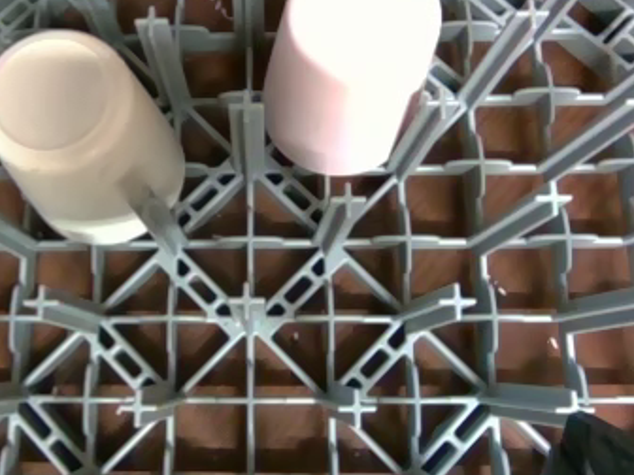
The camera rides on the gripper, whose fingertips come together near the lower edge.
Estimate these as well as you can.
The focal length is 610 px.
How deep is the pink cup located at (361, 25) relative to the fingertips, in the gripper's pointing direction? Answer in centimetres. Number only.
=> 16.2
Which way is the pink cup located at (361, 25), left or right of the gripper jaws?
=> right
